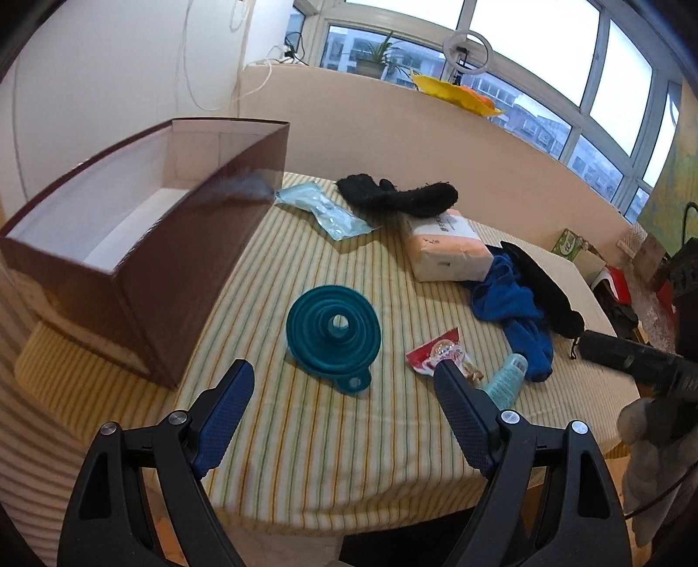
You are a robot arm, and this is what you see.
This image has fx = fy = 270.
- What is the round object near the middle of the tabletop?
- It is a teal funnel that looks collapsible, with a small tab on its rim.
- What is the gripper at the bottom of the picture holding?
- Nothing, its jaws are open.
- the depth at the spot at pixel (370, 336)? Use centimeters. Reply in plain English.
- Approximately 17.0 cm.
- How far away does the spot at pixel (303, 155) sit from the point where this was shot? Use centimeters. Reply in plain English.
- Somewhere near 65.9 cm.
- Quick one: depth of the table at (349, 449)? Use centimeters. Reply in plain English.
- That's 14.5 cm.
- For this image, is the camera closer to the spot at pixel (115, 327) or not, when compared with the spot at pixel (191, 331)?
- Yep
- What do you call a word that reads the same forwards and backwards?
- A word that reads the same in both directions is called a palindrome.
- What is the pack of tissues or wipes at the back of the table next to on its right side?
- It is next to a crumpled blue cloth with a long black item lying on it.
